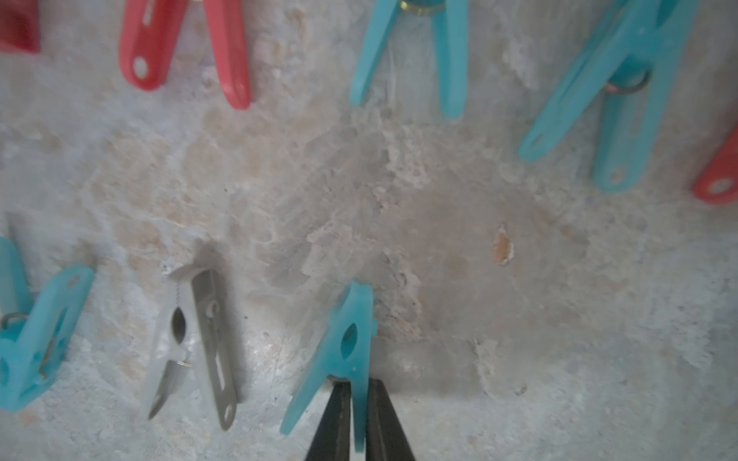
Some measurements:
[request] Which side edge of the frame is the teal clothespin at (626, 61) farthest from: left or right?
[reply] left
[request] Between the teal clothespin at (626, 61) and the grey clothespin at (188, 333), which would min() with key set to pixel x return, the teal clothespin at (626, 61) or the grey clothespin at (188, 333)?
[reply] the grey clothespin
[request] If this photo were cut into a left photo and a right photo, which one, left or right, would the grey clothespin at (188, 333) mostly be missing from?
[reply] right
